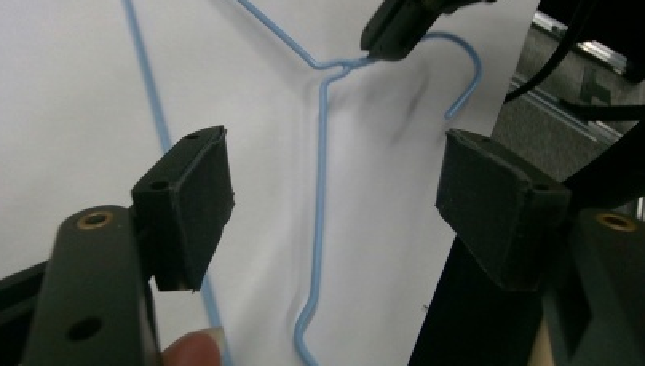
the hook at x=479, y=71 depth (from camera) (mm) ... 279
estimated depth of pixel x=219, y=302 (mm) ... 171
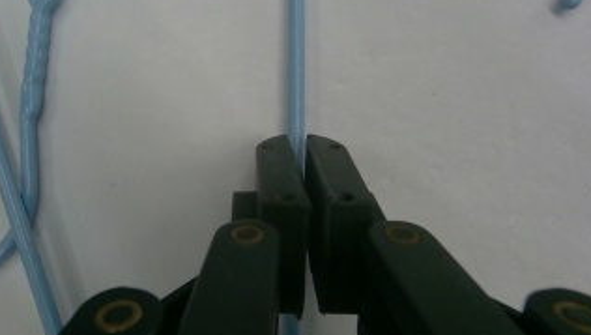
pixel x=481, y=279 depth (from camera) (mm) ... 115
estimated depth of pixel x=126, y=161 (mm) ... 115
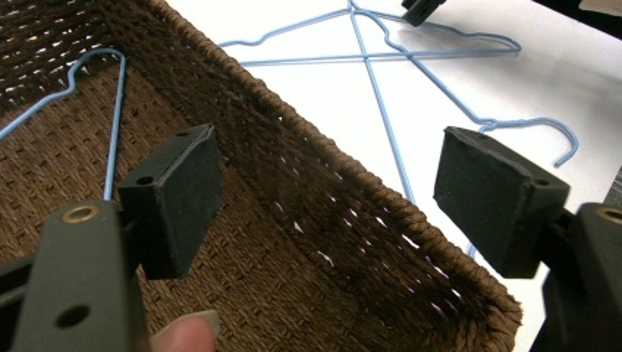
pixel x=285, y=82 depth (from camera) (mm) ... 334
estimated depth of pixel x=81, y=59 (mm) ... 299
